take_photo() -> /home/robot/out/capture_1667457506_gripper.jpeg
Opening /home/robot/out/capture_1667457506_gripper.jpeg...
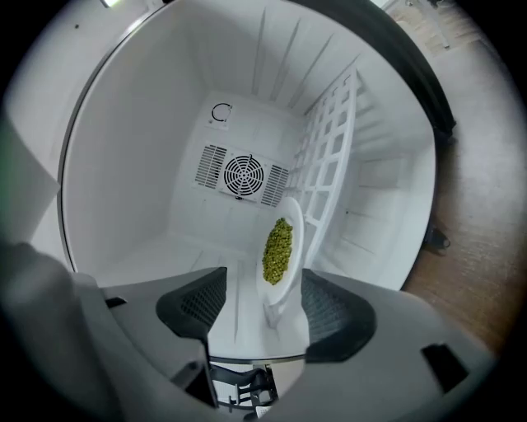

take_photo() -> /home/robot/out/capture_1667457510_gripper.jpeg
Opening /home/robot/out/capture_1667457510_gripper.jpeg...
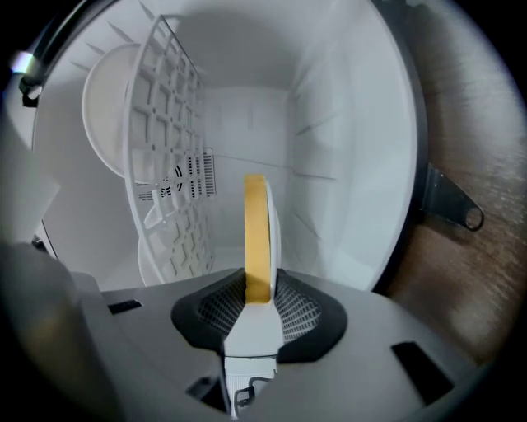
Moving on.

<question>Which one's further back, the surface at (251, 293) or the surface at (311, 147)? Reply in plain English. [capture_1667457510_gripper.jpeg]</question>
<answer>The surface at (311, 147) is more distant.</answer>
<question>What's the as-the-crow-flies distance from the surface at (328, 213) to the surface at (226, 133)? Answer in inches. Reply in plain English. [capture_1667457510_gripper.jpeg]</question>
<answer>8.5 inches</answer>
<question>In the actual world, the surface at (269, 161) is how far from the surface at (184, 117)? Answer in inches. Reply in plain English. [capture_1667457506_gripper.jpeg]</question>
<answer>Best guess: 7.7 inches.</answer>
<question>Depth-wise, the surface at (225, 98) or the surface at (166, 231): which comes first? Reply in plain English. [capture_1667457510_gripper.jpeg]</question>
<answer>The surface at (166, 231) is closer to the camera.</answer>
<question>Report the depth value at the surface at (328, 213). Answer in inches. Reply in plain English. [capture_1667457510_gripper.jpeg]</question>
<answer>Its depth is about 4.7 inches.</answer>
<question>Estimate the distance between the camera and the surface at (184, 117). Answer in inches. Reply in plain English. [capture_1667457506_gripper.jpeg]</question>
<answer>That's 7.1 inches.</answer>
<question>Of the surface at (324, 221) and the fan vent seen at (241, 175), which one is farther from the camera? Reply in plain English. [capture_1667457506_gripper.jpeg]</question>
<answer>Looks like the fan vent seen at (241, 175).</answer>
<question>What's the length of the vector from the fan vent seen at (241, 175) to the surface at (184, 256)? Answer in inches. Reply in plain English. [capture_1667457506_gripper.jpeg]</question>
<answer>Roughly 7.7 inches in a straight line.</answer>
